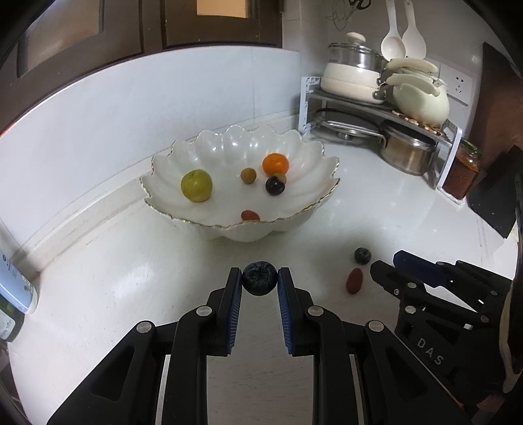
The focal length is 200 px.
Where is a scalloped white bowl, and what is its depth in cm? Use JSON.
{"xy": [228, 144], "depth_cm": 37.3}
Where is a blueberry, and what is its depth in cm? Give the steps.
Location: (259, 278)
Opposite edges: (246, 290), (272, 264)
Span in pixels = √((272 − 246)² + (290 − 264)²) = 37 px
Real span ≈ 2.2 cm
Depth = focal length × real span / span in pixels = 200 × 2.2 / 37 = 11.9 cm
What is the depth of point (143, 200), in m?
0.323
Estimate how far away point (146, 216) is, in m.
0.292
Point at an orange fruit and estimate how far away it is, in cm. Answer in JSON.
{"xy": [275, 164], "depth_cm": 32.1}
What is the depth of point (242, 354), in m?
0.155
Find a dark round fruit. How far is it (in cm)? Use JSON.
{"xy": [274, 185], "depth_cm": 29.2}
